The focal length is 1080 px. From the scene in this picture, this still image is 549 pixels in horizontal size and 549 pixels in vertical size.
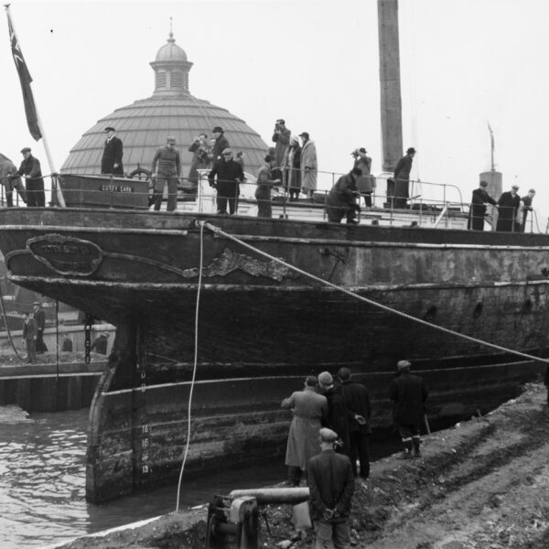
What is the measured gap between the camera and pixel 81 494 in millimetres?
15266

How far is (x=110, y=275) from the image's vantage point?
14398 millimetres

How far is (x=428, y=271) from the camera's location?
16406 millimetres

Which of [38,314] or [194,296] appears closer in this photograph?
[194,296]

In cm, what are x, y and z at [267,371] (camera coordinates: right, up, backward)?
(-10, -141, -1562)

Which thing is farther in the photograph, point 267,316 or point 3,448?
point 3,448

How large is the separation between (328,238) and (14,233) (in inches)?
171

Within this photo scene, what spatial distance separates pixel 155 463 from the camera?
1487cm

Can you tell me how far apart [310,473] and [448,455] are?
13.5 ft

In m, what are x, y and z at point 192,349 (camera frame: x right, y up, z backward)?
(-1.15, -1.06, -15.16)

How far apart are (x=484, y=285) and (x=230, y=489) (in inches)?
218

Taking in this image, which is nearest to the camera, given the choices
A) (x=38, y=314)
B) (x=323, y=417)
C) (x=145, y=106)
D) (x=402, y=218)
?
(x=323, y=417)

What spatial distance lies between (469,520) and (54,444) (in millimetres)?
11148

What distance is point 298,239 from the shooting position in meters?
14.8

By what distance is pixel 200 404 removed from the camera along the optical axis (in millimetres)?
15148

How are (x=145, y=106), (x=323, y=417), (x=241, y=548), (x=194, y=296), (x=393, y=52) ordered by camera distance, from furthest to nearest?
(x=145, y=106) → (x=393, y=52) → (x=194, y=296) → (x=323, y=417) → (x=241, y=548)

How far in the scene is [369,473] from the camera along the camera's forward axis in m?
12.1

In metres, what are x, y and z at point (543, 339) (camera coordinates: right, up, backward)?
(4.89, -1.19, -19.67)

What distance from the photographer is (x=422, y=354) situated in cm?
1702

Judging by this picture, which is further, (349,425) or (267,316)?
(267,316)

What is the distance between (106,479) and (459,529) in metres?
5.76

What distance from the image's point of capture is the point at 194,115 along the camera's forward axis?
63.9 metres

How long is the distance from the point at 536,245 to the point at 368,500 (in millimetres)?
8869
